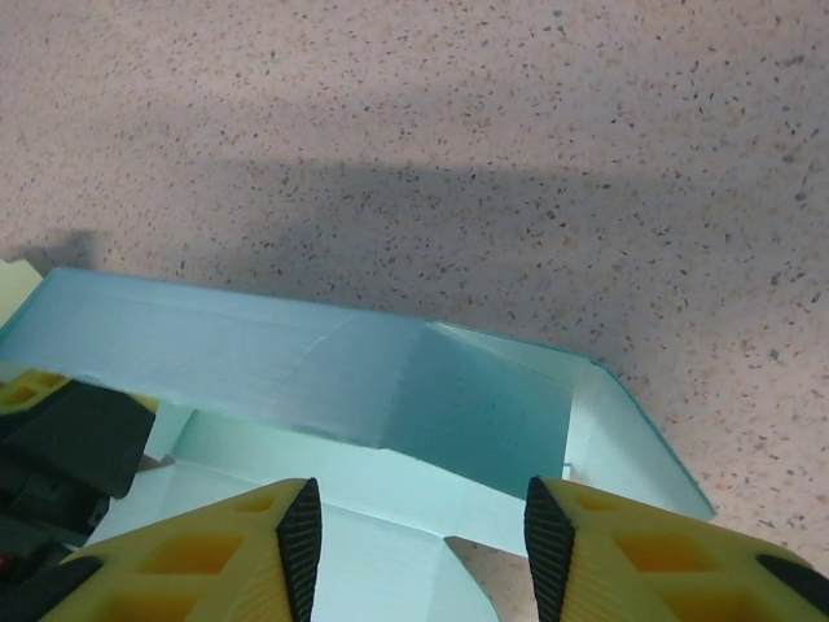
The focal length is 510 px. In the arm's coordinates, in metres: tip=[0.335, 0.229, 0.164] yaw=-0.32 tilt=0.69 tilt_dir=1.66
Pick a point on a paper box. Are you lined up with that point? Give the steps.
Paper box: at (424, 424)
Going straight down, the gripper lands at: (463, 480)
Offset right in the image ≈ -0.009 m
Offset up in the image ≈ 0.013 m
Image right, in the arm's axes = (cos(yaw), sin(yaw)) = (cos(-0.32), sin(-0.32)) = (0.949, -0.315)
Image up, in the arm's axes = (-sin(yaw), cos(yaw)) = (0.315, 0.949)
Move = offset right × image right + offset up × image up = -0.009 × (0.949, -0.315) + 0.013 × (0.315, 0.949) = (-0.004, 0.015) m
New position = tip + move = (0.335, 0.229) + (-0.004, 0.015) = (0.331, 0.244) m
Distance to move = √((-0.004)² + 0.015²) = 0.016 m
Lined up (within 0.02 m)? 0.016 < 0.02, so yes
